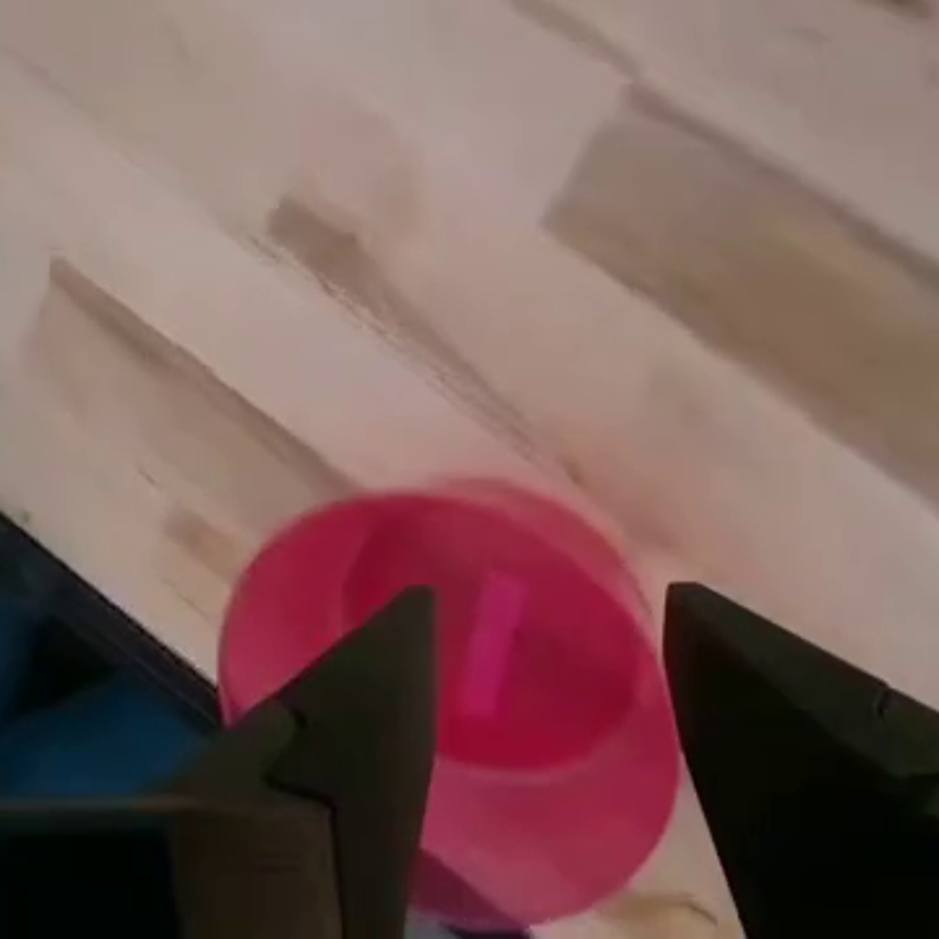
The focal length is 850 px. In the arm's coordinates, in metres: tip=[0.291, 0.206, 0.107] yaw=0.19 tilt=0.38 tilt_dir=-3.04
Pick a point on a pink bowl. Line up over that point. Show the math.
Pink bowl: at (507, 718)
Spot straight below the gripper: (702, 410)
Offset right in the image ≈ -0.048 m
Offset up in the image ≈ -0.098 m
Image right, in the arm's axes = (cos(yaw), sin(yaw)) = (cos(0.19), sin(0.19)) = (0.982, 0.189)
Image up, in the arm's axes = (-sin(yaw), cos(yaw)) = (-0.189, 0.982)
Move = offset right * image right + offset up * image up = -0.048 * (0.982, 0.189) + (-0.098) * (-0.189, 0.982) = (-0.029, -0.105) m
New position = tip + move = (0.291, 0.206) + (-0.029, -0.105) = (0.262, 0.101) m
Length of the move = sqrt((-0.029)^2 + (-0.105)^2) = 0.109 m
Already lined up (within 0.02 m)? 0.109 >= 0.02, so no
